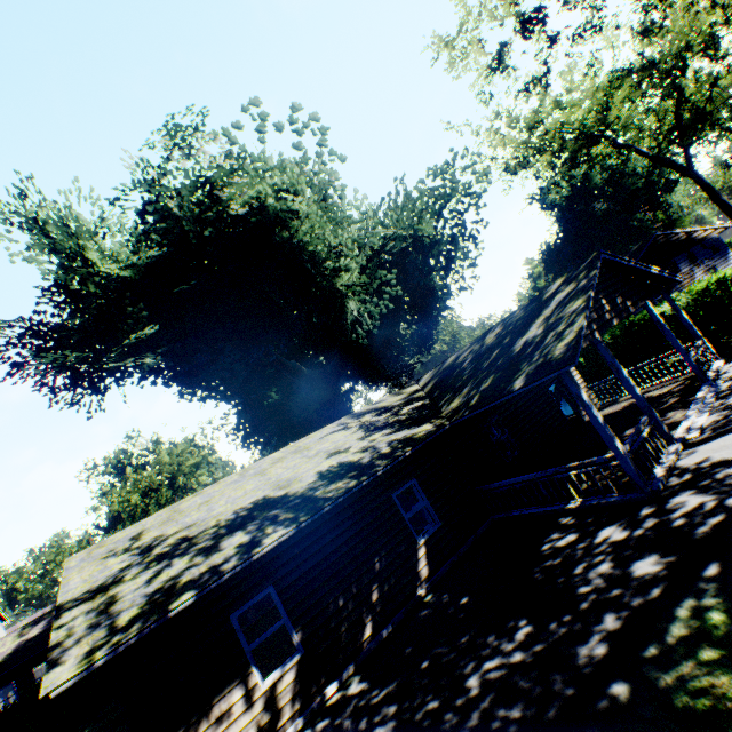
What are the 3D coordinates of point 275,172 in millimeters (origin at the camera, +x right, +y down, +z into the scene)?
(-4177, -8905, 16812)

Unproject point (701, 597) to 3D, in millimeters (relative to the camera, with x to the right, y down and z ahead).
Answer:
(4894, 3377, 5336)

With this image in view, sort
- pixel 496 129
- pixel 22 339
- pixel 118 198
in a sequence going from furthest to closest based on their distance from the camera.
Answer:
pixel 496 129 → pixel 118 198 → pixel 22 339

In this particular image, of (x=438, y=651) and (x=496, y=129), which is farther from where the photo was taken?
(x=496, y=129)

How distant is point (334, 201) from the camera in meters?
20.6

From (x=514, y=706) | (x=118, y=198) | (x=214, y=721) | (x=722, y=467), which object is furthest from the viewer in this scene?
(x=118, y=198)

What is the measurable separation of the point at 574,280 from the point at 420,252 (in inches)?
542

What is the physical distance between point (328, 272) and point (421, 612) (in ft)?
49.5

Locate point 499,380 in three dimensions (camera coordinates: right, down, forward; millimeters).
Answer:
(3882, 417, 10664)

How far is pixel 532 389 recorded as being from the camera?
53.4 ft

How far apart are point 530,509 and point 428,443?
11.7 feet

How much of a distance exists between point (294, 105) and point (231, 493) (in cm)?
2249

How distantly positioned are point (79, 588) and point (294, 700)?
5.56 m

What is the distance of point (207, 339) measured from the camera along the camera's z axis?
890 inches

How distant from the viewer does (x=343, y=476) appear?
991 cm

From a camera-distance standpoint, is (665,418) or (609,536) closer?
(609,536)

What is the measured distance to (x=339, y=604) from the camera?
29.3ft

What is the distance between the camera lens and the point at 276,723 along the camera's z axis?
745 cm

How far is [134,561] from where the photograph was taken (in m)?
9.03

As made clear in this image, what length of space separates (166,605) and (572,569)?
7.95 meters

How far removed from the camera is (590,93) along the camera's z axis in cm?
2305

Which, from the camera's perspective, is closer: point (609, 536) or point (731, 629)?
point (731, 629)

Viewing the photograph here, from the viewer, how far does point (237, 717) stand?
7223mm
